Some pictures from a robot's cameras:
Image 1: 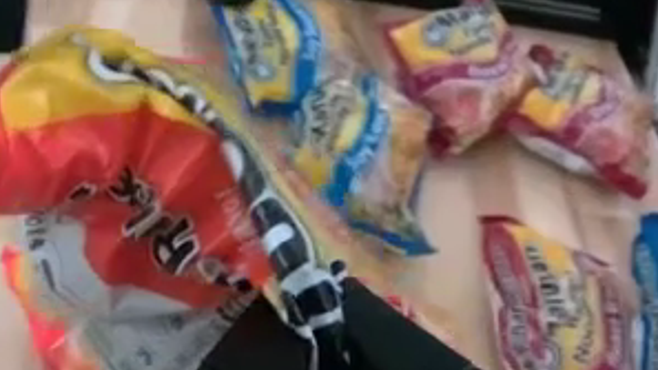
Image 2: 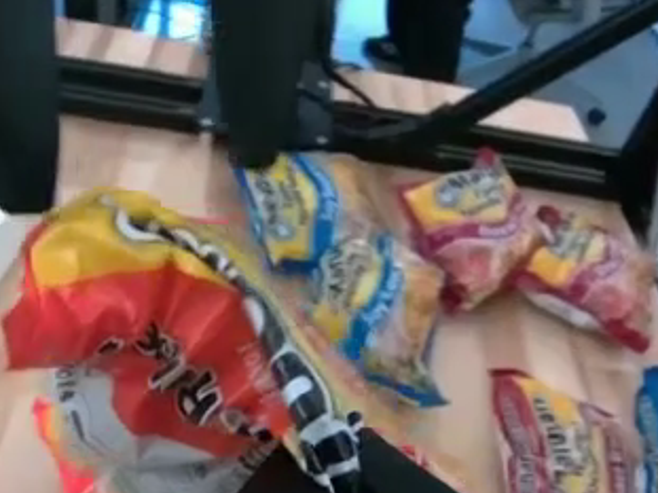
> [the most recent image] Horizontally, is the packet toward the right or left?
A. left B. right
B.
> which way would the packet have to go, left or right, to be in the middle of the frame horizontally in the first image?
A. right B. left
B.
